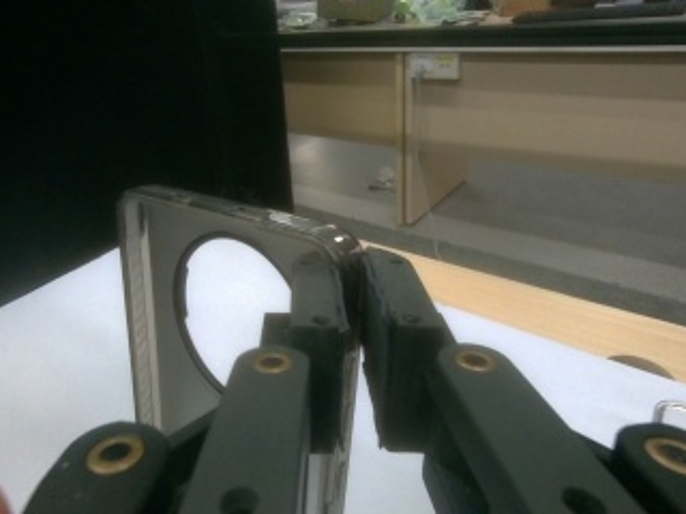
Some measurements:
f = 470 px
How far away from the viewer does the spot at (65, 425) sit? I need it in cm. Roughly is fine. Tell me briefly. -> The range from the camera to the spot at (65, 425) is 33 cm.
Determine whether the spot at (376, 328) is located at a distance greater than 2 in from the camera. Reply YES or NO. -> YES.
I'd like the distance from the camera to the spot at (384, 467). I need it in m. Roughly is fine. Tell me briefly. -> Relative to the camera, the spot at (384, 467) sits at a depth of 0.29 m.
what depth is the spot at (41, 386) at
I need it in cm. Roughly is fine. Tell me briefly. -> Measured from the camera, the spot at (41, 386) is 37 cm away.
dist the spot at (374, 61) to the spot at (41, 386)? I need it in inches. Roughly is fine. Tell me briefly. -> As the crow flies, the spot at (374, 61) to the spot at (41, 386) is 63 in.
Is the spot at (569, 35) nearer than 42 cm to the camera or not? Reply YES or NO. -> NO.
